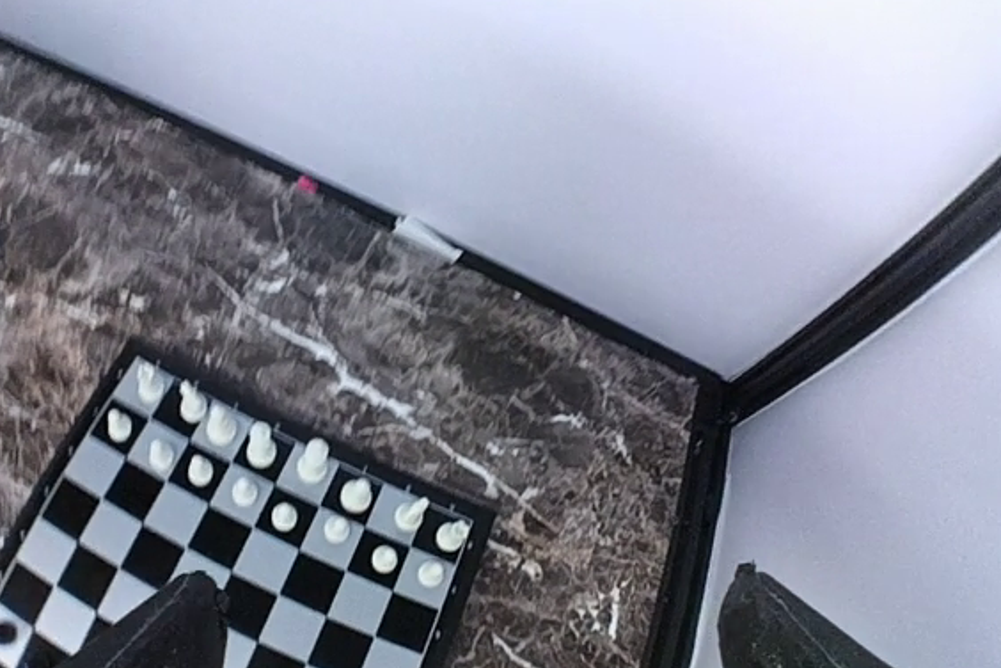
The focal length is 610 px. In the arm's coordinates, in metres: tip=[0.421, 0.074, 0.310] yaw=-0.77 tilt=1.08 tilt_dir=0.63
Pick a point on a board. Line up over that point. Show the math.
Board: pixel (338, 640)
Spot straight below the gripper: (325, 653)
Offset right in the image ≈ 0.007 m
Offset up in the image ≈ 0.009 m
Image right, in the arm's axes = (cos(yaw), sin(yaw)) = (cos(-0.77), sin(-0.77)) = (0.718, -0.696)
Image up, in the arm's axes = (-sin(yaw), cos(yaw)) = (0.696, 0.718)
Move = offset right × image right + offset up × image up = 0.007 × (0.718, -0.696) + 0.009 × (0.696, 0.718) = (0.011, 0.002) m
New position = tip + move = (0.421, 0.074) + (0.011, 0.002) = (0.432, 0.076) m
Length of the move = √(0.011² + 0.002²) = 0.011 m
Lined up before the move (within 0.02 m)? 0.011 < 0.02, so yes
